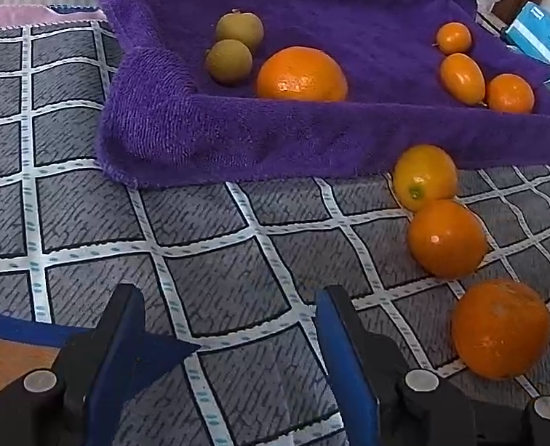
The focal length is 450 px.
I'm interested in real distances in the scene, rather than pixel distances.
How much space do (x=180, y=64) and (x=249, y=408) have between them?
0.125 m

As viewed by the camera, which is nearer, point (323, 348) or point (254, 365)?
point (323, 348)

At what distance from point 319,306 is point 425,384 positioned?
1.69 inches

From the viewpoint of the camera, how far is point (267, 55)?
0.260 meters

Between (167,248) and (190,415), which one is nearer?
(190,415)

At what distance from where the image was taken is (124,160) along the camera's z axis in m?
0.162

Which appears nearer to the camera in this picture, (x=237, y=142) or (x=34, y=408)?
(x=34, y=408)

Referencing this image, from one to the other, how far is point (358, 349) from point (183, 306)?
0.226ft

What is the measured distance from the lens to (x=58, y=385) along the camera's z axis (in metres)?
0.072

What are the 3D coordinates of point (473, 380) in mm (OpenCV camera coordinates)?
(77, 62, 154)

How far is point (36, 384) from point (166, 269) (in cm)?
8.0

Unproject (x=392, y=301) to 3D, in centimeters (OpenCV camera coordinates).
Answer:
(4.7, 3.1, 17.2)

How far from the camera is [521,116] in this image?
25.7cm

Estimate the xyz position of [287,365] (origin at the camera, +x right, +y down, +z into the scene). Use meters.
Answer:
(0.005, 0.046, 0.139)

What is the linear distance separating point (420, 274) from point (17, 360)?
159 millimetres

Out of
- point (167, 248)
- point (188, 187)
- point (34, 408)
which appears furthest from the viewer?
point (188, 187)

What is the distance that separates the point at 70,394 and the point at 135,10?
183 millimetres

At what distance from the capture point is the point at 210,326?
14.1 cm

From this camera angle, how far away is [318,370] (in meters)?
0.138

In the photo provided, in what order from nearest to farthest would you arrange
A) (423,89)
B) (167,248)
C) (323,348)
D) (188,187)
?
(323,348)
(167,248)
(188,187)
(423,89)

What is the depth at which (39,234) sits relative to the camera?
138mm

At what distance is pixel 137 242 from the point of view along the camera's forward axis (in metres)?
0.150

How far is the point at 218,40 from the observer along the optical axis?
24.2 centimetres
